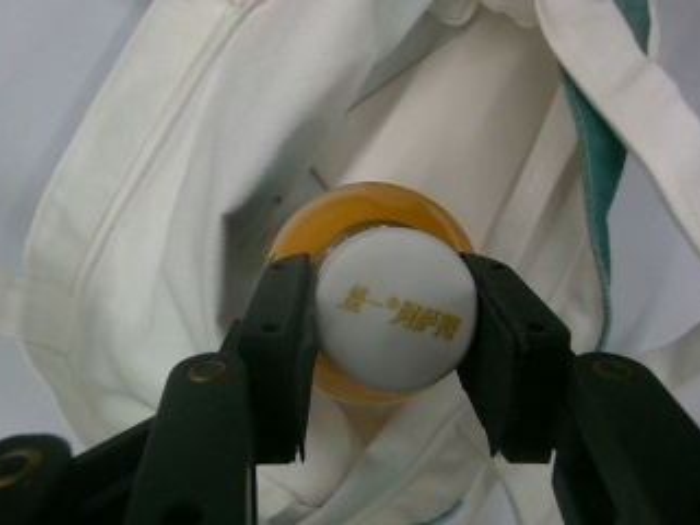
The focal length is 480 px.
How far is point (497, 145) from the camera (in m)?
0.26
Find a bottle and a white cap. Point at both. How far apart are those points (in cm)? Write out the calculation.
Bottle: pixel (381, 241), depth ≈ 8.8 cm
White cap: pixel (394, 287), depth ≈ 8.8 cm
Offset in the image plane ≈ 0.9 cm
Depth offset = 8.8 - 8.8 = 0.0 cm
Total distance = √(offset in the image plane² + depth offset²) = √(0.9² + 0.0²) = 0.9 cm
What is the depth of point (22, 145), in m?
0.24
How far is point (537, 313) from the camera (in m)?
0.08
